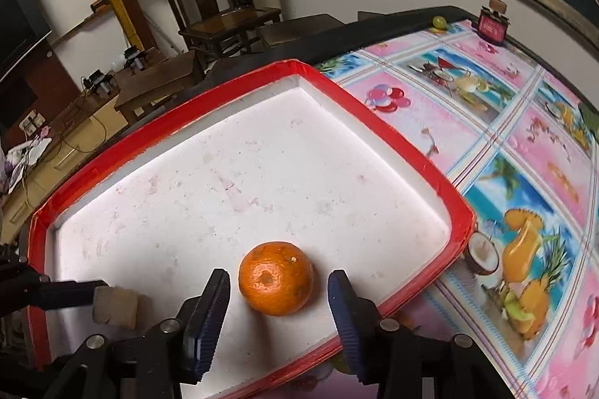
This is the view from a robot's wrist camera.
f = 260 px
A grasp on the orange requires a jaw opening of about 0.035 meters.
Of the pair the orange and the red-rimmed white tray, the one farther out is the red-rimmed white tray.
